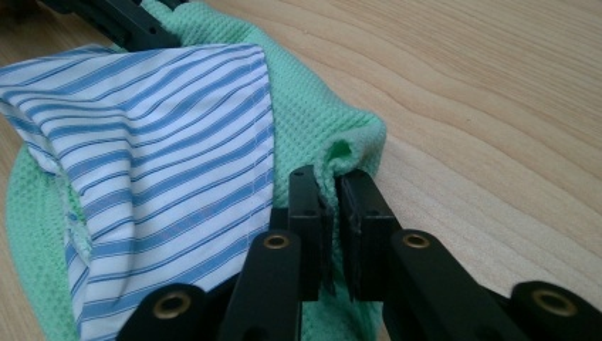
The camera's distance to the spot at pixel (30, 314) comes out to 10 cm.
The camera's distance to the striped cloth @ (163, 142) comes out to 11 cm.
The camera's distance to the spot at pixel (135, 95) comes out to 12 cm.
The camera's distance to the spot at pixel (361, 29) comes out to 16 cm.
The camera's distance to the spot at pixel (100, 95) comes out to 12 cm.
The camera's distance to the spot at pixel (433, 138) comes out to 13 cm.
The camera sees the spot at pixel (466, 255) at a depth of 11 cm.
